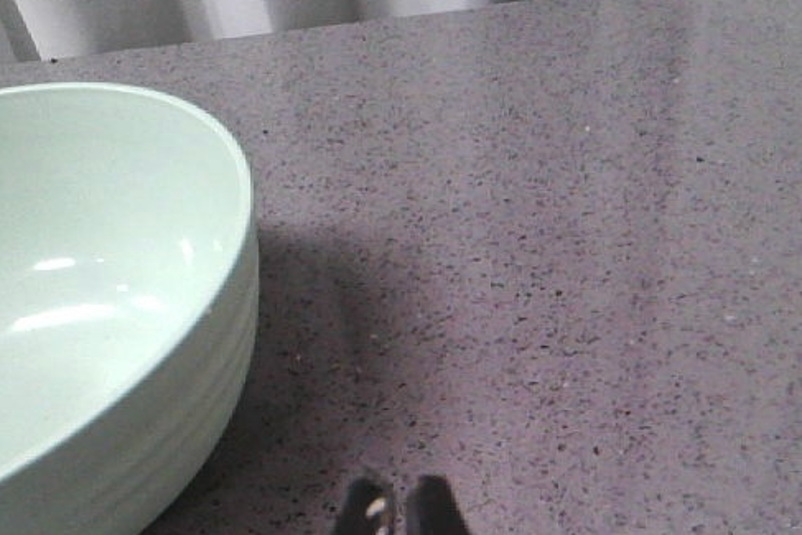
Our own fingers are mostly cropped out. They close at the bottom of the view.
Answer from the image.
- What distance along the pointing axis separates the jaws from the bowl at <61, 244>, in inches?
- 8.5 in
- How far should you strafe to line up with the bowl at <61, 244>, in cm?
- left 13.2 cm
